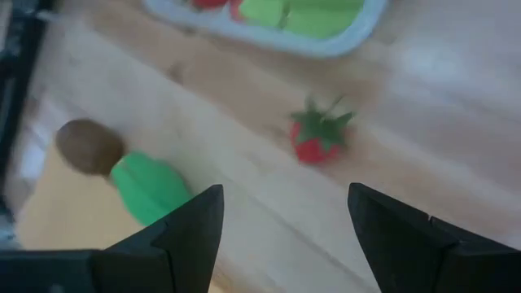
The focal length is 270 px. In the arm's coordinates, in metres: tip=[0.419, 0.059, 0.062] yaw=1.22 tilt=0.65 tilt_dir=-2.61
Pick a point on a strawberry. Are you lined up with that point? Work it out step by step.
Strawberry: pixel (317, 134)
Spot straight below the gripper: (335, 179)
Offset right in the image ≈ -0.003 m
Offset up in the image ≈ 0.028 m
Image right, in the arm's axes = (cos(yaw), sin(yaw)) = (cos(1.22), sin(1.22)) = (0.344, 0.939)
Image up, in the arm's axes = (-sin(yaw), cos(yaw)) = (-0.939, 0.344)
Move = offset right × image right + offset up × image up = -0.003 × (0.344, 0.939) + 0.028 × (-0.939, 0.344) = (-0.027, 0.007) m
Target = tip + move = (0.419, 0.059) + (-0.027, 0.007) = (0.392, 0.066) m
Length of the move = √((-0.027)² + 0.007²) = 0.028 m
Lined up (within 0.02 m)? 0.028 ≥ 0.02, so no
